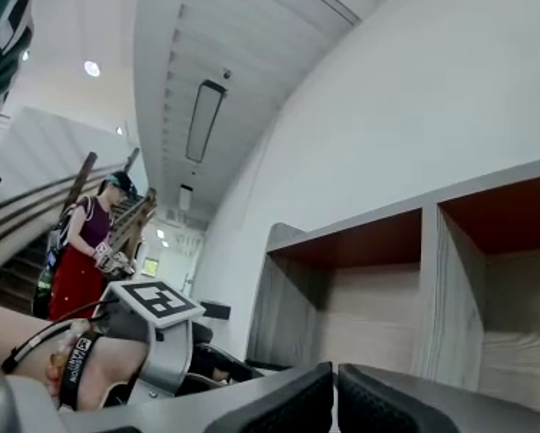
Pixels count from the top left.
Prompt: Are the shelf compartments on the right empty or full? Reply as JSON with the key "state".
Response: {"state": "empty"}

Prompt: Camera-to-shelf divider at (446, 304) range in mm? Just the number.
Response: 104

Prompt: Nearer to camera: the surface at (297, 258), or the surface at (370, 301)?
Response: surface at (370, 301)

Prompt: For this image, determine the depth of the surface at (481, 194). Measure in mm. Just the number.
Response: 95

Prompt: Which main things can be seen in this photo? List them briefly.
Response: shelf unit, person, staircase with railings, ceiling lights, arm with wrist strap, gripper with marker

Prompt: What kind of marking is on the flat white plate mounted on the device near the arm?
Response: black-and-white square fiducial marker

